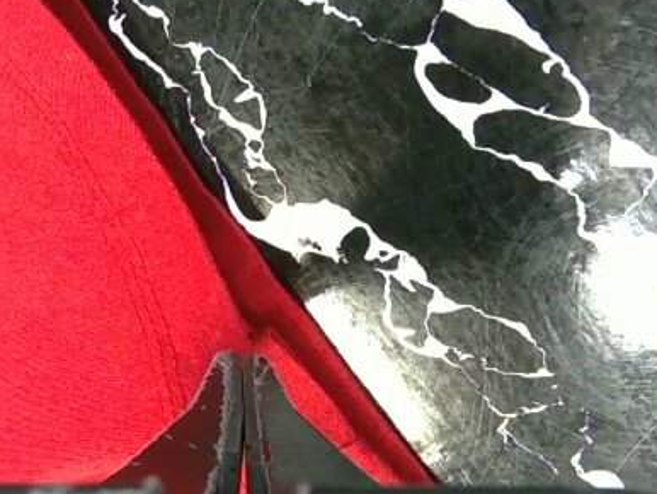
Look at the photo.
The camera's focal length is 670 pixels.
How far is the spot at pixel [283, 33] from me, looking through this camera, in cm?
Around 15.1 centimetres.

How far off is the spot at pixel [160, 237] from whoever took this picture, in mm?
Around 168 millimetres.

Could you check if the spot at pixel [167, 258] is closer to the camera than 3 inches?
No.

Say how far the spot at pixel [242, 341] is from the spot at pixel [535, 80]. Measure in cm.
Around 9.1 centimetres.

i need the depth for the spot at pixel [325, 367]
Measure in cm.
Around 17.5 centimetres.

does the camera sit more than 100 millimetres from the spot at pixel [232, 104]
Yes.

